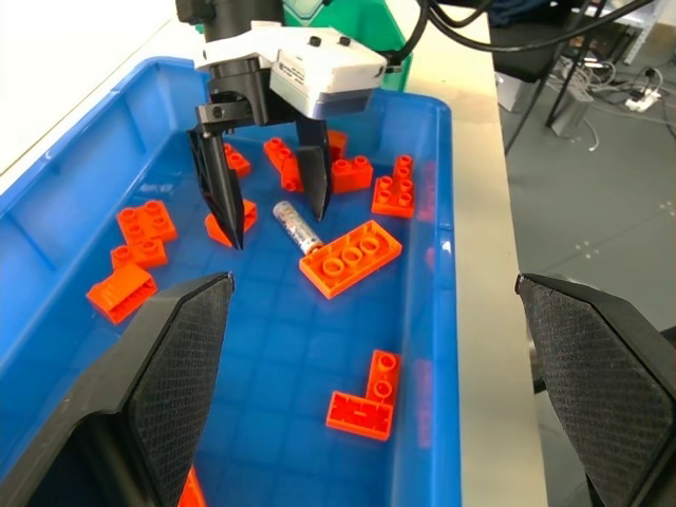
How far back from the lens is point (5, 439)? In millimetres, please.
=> The depth is 185mm.
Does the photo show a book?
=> no
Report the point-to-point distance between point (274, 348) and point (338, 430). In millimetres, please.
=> About 55mm, straight-line.
